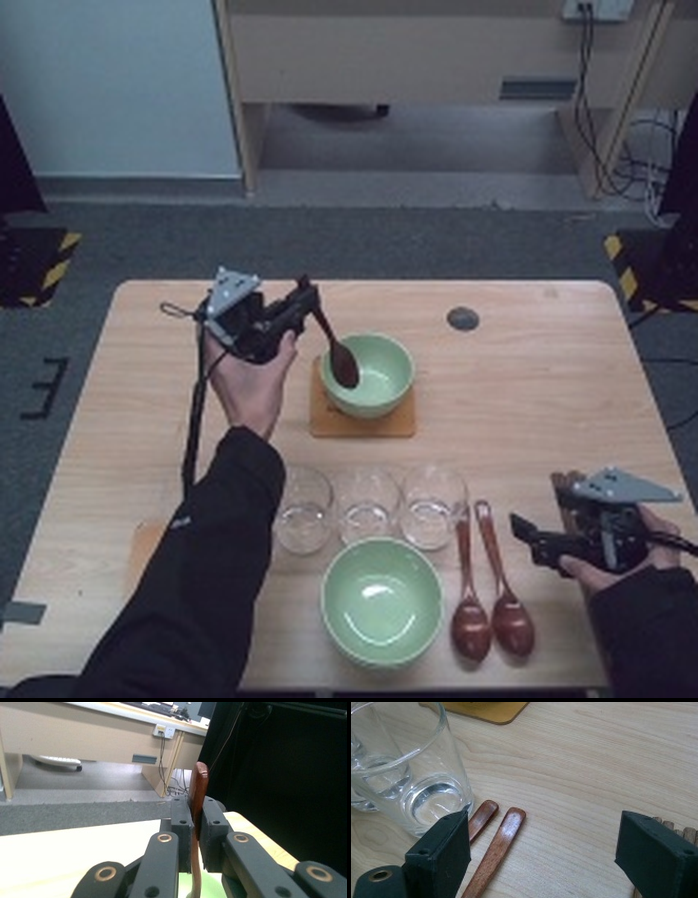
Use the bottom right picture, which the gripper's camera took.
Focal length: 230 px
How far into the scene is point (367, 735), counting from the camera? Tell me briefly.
Point (367, 735) has a depth from the camera of 163 mm.

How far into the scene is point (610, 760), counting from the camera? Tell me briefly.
Point (610, 760) has a depth from the camera of 217 mm.

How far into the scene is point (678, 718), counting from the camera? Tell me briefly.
Point (678, 718) has a depth from the camera of 243 mm.

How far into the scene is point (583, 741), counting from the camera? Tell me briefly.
Point (583, 741) has a depth from the camera of 237 mm.

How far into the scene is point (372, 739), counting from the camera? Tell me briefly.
Point (372, 739) has a depth from the camera of 168 mm.

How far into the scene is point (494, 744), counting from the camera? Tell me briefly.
Point (494, 744) has a depth from the camera of 248 mm.

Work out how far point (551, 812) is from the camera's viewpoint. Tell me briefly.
Along the camera's viewing axis, point (551, 812) is 189 mm out.

